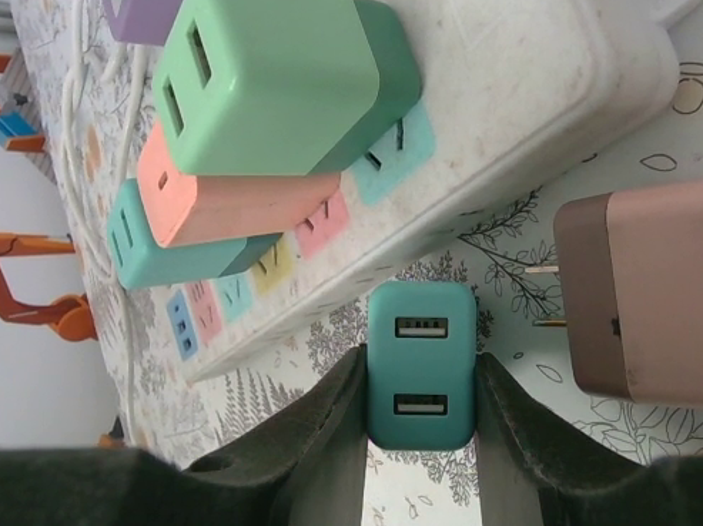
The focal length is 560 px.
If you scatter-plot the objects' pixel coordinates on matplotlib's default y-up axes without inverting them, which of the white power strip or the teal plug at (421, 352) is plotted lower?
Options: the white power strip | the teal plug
the white power strip
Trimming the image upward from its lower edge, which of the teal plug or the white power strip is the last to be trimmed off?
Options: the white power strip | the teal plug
the white power strip
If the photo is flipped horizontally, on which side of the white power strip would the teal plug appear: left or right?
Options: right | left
right
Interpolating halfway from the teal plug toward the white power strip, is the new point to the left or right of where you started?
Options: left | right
right
